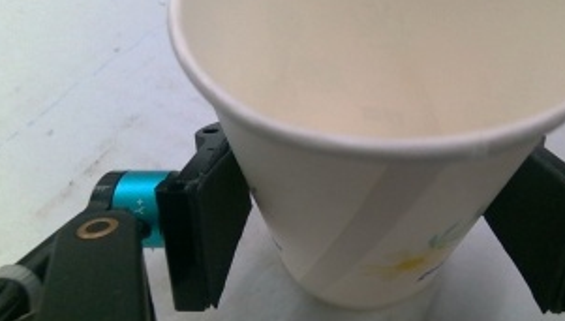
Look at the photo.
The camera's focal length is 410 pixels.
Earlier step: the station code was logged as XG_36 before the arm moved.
Point <6, 190> to point <96, 62>, how far, in centimetres?

Roughly 6.6 centimeters.

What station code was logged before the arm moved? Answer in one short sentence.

The station code logged was XG_36.

Roughly how far is the cup seen at <381, 107> from point <295, 318> in the actual scene, in centimetres?

Roughly 6.2 centimeters.

In this picture, how far from the camera is point <395, 115>, in centimetres?

Roughly 9.8 centimeters.

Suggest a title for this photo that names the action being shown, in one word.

Grasping

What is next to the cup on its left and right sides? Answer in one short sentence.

A black jaw is next to the cup on each side.

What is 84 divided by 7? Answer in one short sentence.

84 divided by 7 is 12.

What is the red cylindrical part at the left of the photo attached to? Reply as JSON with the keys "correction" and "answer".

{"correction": "The cylindrical part is teal blue, not red.", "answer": "It is attached to the black parts of the gripper."}

Find out if the cup seen at <381, 107> is farther than 4 centimeters from the camera
True or false?

True.

